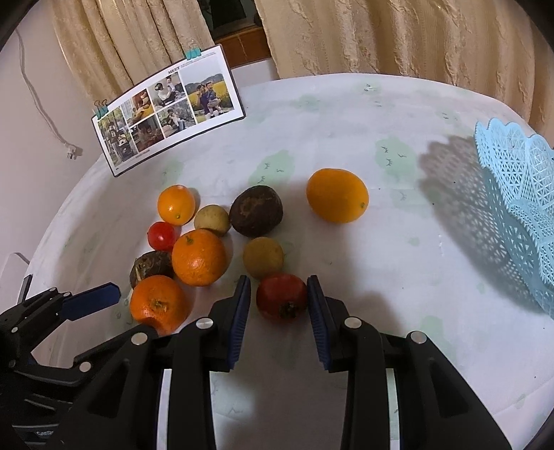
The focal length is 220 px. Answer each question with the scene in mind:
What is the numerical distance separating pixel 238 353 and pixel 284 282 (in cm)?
4.4

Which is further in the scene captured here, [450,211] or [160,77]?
[160,77]

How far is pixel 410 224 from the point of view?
0.445 feet

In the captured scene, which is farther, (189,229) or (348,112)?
(348,112)

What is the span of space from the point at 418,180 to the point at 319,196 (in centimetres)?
9.7

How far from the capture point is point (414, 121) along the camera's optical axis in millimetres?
218

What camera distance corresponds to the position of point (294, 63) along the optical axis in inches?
19.82

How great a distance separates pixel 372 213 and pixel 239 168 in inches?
5.76

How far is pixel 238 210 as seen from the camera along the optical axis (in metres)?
0.160

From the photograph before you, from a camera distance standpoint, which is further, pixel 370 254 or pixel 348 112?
pixel 348 112

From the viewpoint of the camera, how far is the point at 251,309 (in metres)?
0.128

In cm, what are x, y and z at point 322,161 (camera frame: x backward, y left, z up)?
(-20.3, -4.3, 6.1)

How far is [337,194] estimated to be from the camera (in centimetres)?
13.4

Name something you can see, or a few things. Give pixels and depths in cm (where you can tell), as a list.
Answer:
- blue lace basket [522, 215]
- white tablecloth [350, 136]: 22.0 cm
- red tomato [282, 301]: 10.5 cm

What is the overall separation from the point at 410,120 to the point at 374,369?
11.29 inches

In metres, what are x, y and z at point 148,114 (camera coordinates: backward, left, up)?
(-0.305, 0.228, 0.198)

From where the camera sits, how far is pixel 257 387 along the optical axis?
0.314ft

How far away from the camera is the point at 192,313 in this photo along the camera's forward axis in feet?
0.442
